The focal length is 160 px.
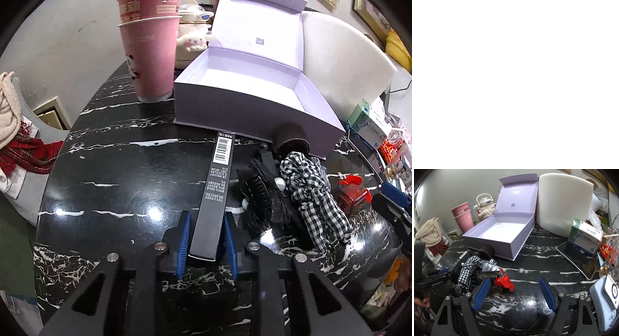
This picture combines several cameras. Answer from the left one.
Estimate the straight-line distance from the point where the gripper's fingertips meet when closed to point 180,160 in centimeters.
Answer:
6.5

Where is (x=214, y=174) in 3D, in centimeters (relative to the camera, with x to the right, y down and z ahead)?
(0.7, 0.0, 12.4)

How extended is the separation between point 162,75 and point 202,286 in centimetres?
24.6

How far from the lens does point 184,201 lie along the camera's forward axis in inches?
5.44

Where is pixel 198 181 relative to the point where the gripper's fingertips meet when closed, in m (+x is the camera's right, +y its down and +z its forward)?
(-0.006, -0.029, 0.021)

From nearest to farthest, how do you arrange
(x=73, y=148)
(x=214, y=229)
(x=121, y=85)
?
(x=214, y=229)
(x=73, y=148)
(x=121, y=85)

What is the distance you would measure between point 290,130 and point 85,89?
777mm

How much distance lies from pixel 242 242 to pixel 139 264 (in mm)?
56

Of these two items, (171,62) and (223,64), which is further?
(223,64)

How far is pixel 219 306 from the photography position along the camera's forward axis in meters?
0.091

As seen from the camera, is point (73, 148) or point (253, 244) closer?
point (253, 244)

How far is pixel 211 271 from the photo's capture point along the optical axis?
0.353 feet

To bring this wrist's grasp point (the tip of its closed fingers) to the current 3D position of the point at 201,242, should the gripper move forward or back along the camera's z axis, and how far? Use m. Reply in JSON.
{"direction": "back", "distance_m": 0.037}

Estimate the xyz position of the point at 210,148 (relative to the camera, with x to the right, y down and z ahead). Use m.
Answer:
(0.006, -0.030, 0.175)

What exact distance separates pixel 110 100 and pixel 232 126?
0.729 feet

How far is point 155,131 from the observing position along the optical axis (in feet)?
0.604

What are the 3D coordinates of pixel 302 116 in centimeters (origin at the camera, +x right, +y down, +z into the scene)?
(11.0, -6.6, 14.5)

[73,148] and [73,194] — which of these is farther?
[73,148]

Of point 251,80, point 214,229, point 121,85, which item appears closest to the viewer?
point 214,229

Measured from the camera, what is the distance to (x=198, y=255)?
90mm

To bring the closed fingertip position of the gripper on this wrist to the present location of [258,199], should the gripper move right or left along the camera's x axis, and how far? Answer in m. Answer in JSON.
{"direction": "right", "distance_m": 0.040}

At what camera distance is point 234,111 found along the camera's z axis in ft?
0.539

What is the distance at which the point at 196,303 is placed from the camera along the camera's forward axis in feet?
0.301

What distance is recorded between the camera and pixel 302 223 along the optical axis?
4.46 inches

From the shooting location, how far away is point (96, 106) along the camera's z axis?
0.706 feet

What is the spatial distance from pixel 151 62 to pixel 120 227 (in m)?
0.194

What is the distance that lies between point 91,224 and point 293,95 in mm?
416
